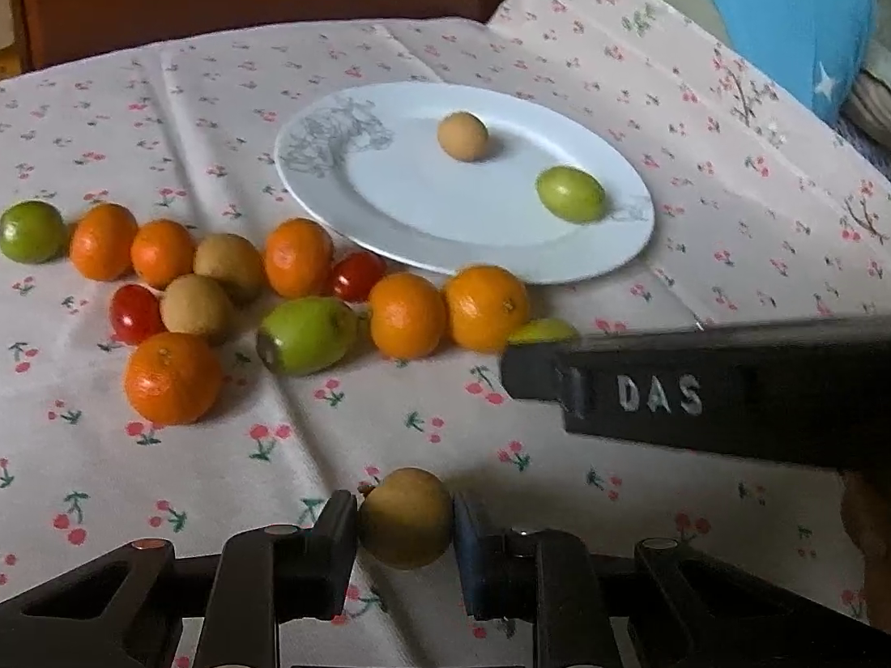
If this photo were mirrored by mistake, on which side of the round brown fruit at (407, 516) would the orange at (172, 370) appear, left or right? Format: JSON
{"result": "right"}
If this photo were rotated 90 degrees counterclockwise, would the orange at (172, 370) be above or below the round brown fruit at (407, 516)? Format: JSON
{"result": "below"}
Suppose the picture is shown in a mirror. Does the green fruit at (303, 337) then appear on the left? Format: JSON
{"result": "no"}
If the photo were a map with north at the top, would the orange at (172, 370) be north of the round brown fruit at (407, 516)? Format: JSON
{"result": "yes"}
